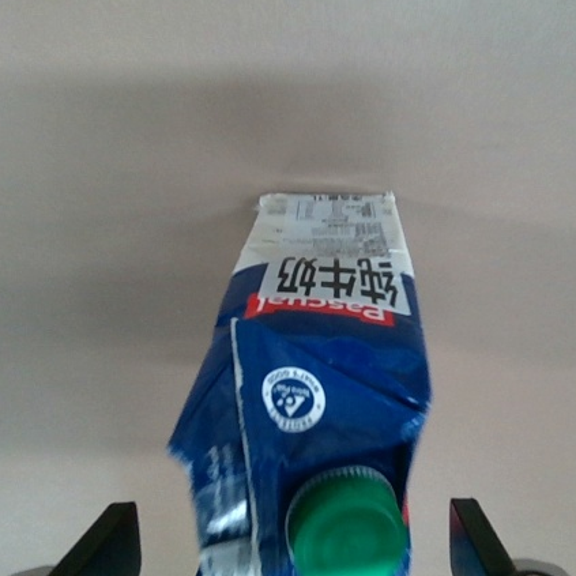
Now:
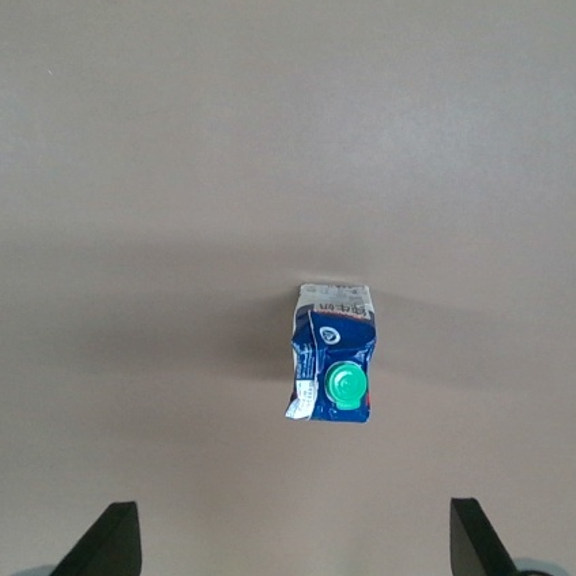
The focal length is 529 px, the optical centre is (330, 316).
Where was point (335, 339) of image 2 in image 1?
[310, 411]
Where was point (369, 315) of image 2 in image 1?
[405, 296]
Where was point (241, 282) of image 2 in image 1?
[141, 195]
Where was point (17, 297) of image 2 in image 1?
out of view
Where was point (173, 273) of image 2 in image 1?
[5, 183]
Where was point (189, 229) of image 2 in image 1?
[14, 88]
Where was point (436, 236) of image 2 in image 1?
[542, 76]
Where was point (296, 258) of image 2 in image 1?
[243, 139]
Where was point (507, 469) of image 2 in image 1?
out of view
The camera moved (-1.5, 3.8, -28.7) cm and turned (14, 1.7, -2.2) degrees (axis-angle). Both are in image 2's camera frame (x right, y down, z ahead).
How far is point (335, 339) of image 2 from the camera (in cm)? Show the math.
Match in image 1: (310, 411)
Lens distortion: small
Without the rotation = (310, 411) rotated by (-14, -1.7, 2.2) degrees = (285, 553)
Shift in y = 553 - 339 = 214 px
Pixels from centre = 553 - 316 = 237 px
Depth = (focal length * move down - pixels from centre * move ahead) / shift = (529 * 3.8 - 237 * (-28.7)) / 214 = (2010.2 - (-6801.9)) / 214 = 8812.1 / 214 = 41.2 cm
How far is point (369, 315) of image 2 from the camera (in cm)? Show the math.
Match in image 1: (405, 296)
Lens distortion: small
Without the rotation = (405, 296) rotated by (-14, -1.7, 2.2) degrees = (389, 429)
Shift in y = 429 - 315 = 114 px
Pixels from centre = 429 - 316 = 113 px
Depth = (focal length * move down - pixels from centre * move ahead) / shift = (529 * 3.8 - 113 * (-28.7)) / 114 = (2010.2 - (-3243.1)) / 114 = 5253.3 / 114 = 46.1 cm
